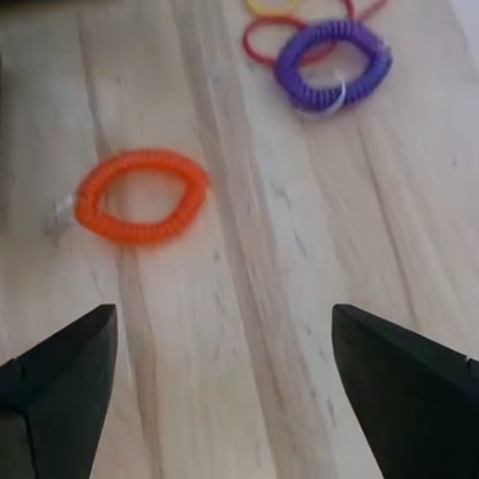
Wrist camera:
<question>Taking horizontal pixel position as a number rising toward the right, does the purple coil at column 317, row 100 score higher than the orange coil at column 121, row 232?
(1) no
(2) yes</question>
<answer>(2) yes</answer>
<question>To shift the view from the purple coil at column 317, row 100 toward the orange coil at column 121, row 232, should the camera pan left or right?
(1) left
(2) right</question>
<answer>(1) left</answer>
